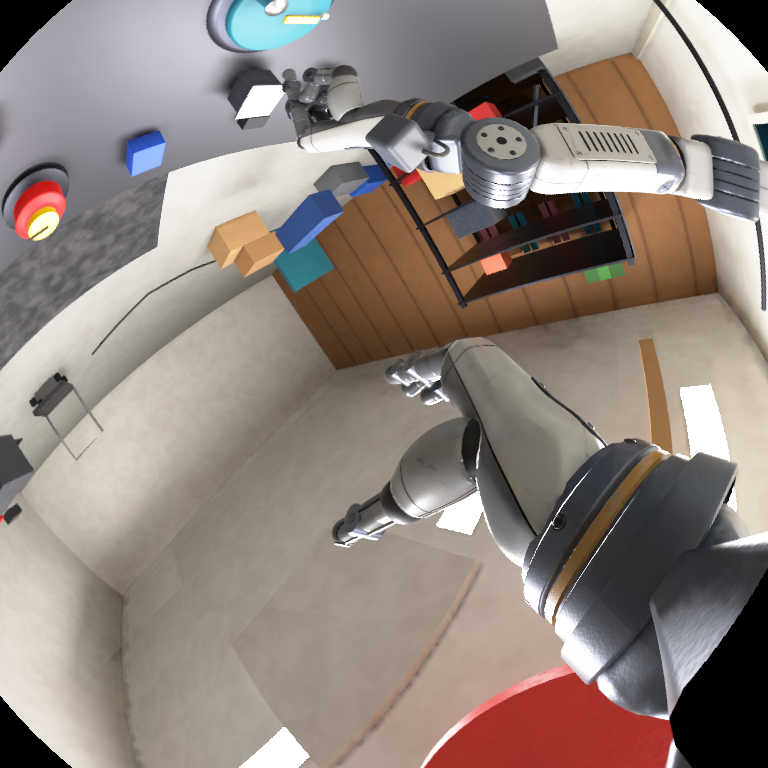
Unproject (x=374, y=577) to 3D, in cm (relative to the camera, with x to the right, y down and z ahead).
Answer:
(-8.3, 169.4, 223.2)

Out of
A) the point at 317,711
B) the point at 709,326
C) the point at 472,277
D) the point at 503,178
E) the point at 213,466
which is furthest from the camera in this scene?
the point at 213,466

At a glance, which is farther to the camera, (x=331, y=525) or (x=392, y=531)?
(x=331, y=525)

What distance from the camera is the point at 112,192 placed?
0.986 ft

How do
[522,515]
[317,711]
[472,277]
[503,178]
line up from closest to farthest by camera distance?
1. [522,515]
2. [503,178]
3. [317,711]
4. [472,277]

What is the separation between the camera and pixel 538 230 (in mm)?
2658

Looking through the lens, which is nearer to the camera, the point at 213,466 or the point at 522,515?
the point at 522,515

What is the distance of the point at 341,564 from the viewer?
2536 mm

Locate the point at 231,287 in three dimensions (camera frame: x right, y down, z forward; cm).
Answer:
(-336.2, -212.8, 575.0)

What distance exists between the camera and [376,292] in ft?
20.23

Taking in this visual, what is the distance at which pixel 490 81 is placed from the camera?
5.825 feet

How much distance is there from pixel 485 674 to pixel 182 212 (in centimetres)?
402.3

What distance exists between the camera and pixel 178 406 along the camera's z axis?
5891 mm

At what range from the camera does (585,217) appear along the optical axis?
7.118 feet

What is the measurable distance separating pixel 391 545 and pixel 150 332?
4.95 m

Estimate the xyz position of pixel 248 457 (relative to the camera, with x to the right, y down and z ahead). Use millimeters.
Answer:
(-3486, 1891, 6975)

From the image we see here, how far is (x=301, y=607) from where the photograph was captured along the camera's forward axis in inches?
88.01

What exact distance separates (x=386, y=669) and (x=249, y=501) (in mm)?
4308

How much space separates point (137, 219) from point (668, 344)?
4.40m

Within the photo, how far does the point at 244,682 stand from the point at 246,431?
6050 mm

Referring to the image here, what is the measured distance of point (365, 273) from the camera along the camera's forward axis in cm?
598.0

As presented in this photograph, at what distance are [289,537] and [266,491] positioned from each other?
1.67 m

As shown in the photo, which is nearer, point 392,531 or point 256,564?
point 392,531
